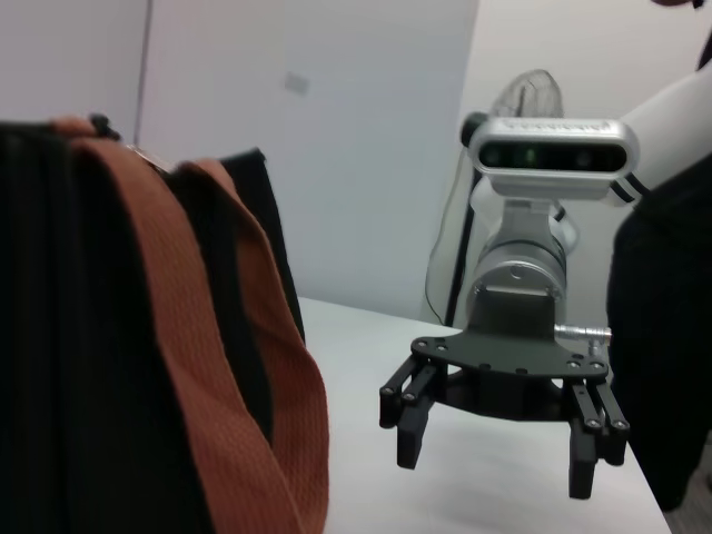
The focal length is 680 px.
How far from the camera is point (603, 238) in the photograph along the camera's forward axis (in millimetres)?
2515

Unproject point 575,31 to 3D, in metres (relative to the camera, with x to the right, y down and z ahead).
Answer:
(0.886, -0.933, 2.673)

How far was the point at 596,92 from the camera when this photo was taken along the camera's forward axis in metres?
2.712

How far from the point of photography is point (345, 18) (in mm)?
845

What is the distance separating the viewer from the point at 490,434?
1.848ft

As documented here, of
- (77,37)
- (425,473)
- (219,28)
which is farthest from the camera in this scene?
(219,28)

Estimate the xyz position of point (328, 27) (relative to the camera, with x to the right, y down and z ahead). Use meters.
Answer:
(-0.025, -0.303, 0.849)

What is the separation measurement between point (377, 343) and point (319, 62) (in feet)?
1.203

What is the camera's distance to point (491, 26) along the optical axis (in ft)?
8.889

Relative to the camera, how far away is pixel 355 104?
2.842 feet

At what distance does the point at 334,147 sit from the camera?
880 mm

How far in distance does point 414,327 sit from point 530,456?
0.314 meters

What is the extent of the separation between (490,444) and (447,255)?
2436mm

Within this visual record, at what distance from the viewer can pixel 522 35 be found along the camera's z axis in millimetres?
2704

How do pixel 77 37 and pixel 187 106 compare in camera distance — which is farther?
pixel 187 106

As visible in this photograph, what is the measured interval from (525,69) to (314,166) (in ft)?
6.906

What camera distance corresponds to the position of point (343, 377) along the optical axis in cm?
63.4

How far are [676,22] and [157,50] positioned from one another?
239.4cm

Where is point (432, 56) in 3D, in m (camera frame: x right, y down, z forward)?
(0.104, -0.266, 0.846)

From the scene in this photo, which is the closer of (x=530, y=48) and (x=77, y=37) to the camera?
(x=77, y=37)

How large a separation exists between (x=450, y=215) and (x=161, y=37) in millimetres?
2138

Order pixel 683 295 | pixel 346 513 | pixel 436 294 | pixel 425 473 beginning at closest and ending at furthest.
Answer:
pixel 346 513, pixel 425 473, pixel 683 295, pixel 436 294

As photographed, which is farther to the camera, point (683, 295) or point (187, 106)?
point (683, 295)
